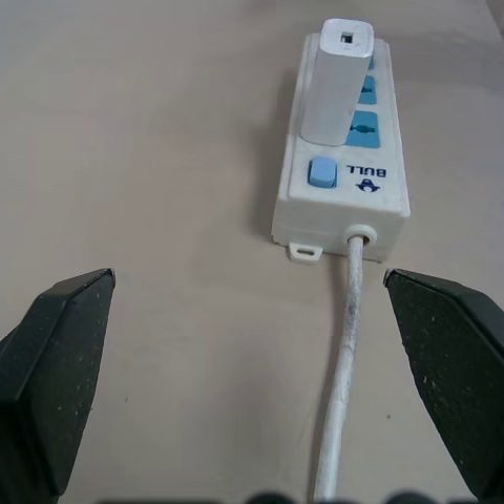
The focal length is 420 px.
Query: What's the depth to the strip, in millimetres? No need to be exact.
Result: Maybe 180 mm.
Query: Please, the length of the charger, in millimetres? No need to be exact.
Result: Around 51 mm, longest side.
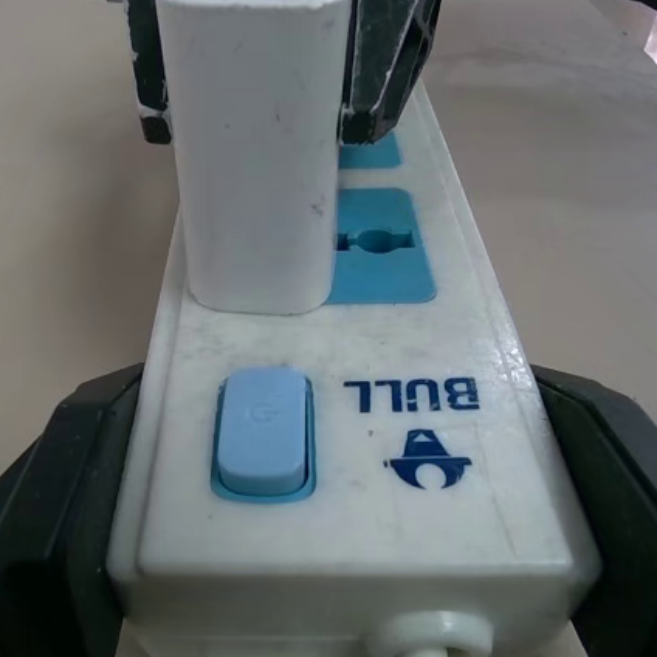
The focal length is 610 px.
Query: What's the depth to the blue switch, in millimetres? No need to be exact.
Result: Maybe 78 mm.
